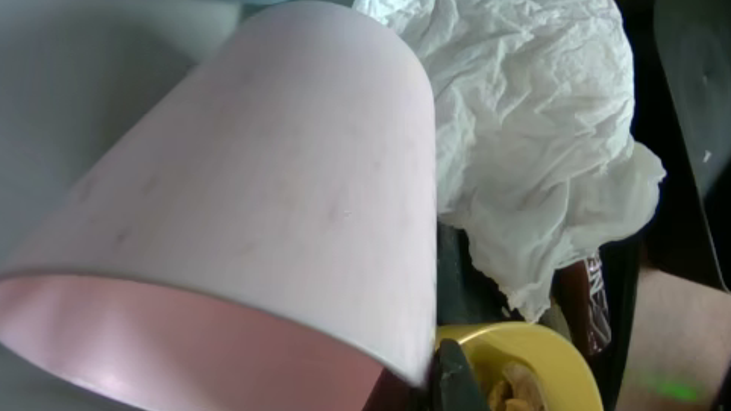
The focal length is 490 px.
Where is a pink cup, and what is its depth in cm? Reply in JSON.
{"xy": [247, 208], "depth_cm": 7.6}
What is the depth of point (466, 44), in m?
0.164
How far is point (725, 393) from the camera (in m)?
0.380
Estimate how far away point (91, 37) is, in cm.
12.8
